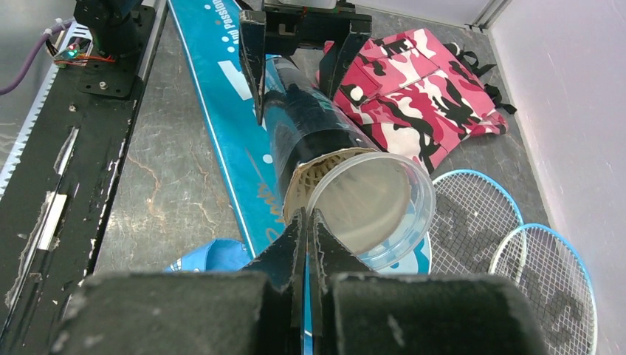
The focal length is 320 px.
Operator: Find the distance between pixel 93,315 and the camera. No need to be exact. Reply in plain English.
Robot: It's roughly 3 cm from the lens.
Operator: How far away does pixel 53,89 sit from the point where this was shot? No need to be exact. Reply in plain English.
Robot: That's 46 cm.
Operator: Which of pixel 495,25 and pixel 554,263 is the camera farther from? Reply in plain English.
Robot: Pixel 495,25.
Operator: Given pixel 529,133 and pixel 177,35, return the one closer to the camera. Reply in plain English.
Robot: Closer: pixel 177,35
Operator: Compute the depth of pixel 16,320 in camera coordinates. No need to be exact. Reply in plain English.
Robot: 34 cm.
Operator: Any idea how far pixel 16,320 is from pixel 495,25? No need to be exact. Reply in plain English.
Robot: About 103 cm, straight-line.
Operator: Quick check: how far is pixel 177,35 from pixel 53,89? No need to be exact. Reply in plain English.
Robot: Around 21 cm.
